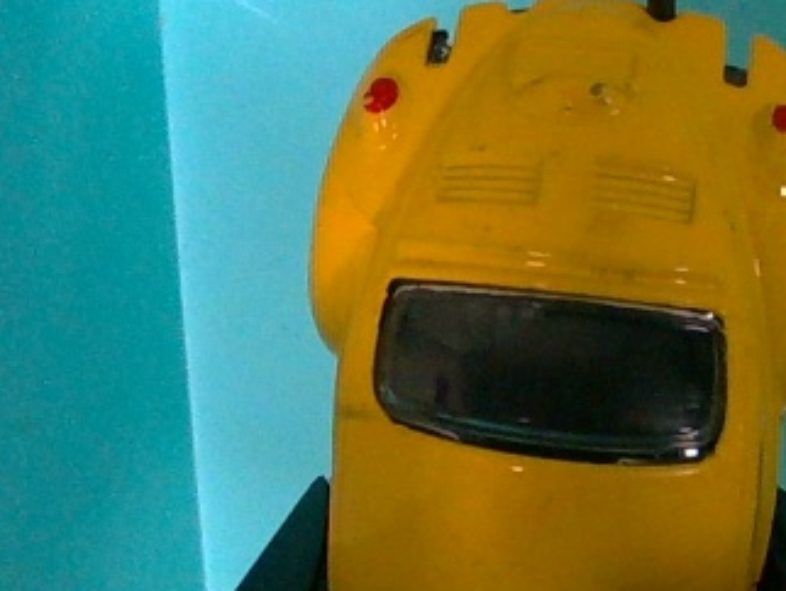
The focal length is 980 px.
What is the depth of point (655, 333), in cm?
7.2
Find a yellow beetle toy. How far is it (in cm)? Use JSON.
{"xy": [555, 526], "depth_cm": 7.4}
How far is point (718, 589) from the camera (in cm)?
7.4
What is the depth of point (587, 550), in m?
0.074
